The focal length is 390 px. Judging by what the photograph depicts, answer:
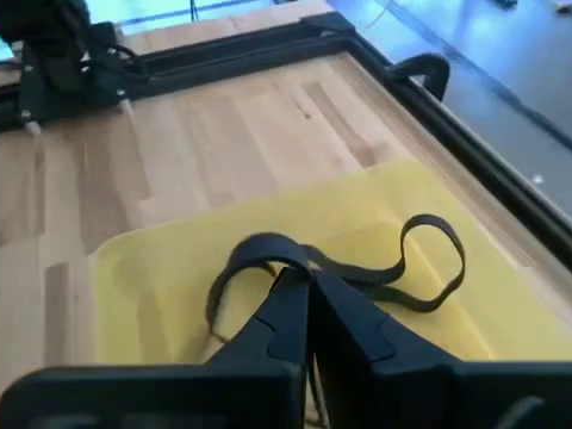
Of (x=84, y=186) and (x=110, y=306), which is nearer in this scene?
(x=110, y=306)

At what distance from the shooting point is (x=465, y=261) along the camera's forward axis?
0.309 metres

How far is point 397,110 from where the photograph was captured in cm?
45.9

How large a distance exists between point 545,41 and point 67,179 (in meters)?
2.868

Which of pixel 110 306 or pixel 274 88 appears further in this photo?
pixel 274 88

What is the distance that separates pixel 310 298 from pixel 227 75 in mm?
473

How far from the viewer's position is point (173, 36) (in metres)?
0.563

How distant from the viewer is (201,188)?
1.248 ft

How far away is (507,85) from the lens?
2.097m

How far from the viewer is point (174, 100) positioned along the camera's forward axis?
47.9 cm

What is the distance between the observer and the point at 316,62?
530 mm

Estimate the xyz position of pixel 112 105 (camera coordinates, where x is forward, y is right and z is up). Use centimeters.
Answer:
(46.3, -21.1, 13.3)

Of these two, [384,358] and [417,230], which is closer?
[384,358]

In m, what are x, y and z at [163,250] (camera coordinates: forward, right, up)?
(0.281, -0.090, -0.027)

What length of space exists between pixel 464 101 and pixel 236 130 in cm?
190.6

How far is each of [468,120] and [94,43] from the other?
1.859 m

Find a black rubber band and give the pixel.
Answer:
[331, 265]

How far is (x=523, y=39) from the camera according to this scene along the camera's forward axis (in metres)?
2.388
